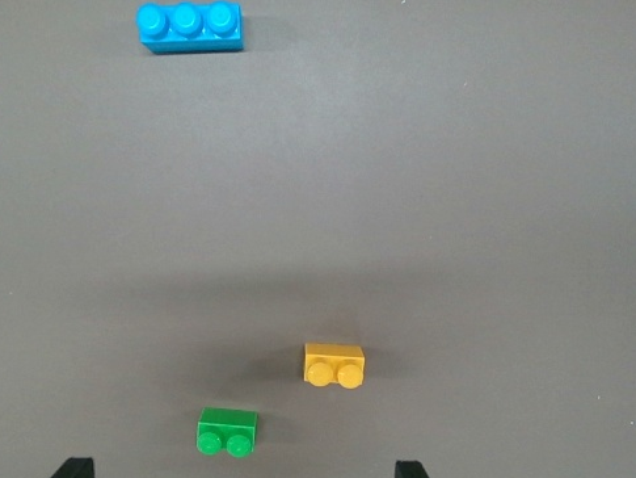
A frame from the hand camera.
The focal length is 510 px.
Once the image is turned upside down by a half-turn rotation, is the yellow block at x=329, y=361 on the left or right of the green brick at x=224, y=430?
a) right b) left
b) left
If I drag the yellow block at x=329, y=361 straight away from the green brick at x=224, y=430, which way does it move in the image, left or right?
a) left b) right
b) right
